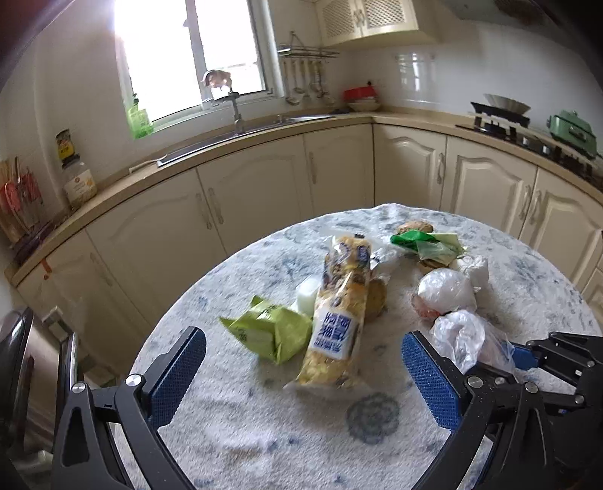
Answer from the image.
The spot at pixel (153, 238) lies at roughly 66.4 cm from the camera.
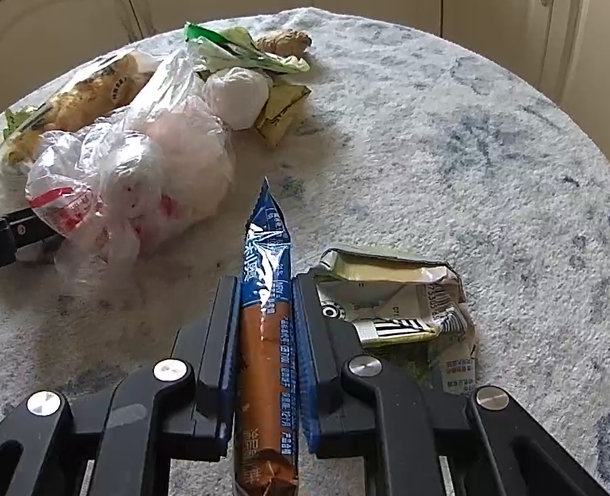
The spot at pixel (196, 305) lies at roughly 18.1 cm from the camera.
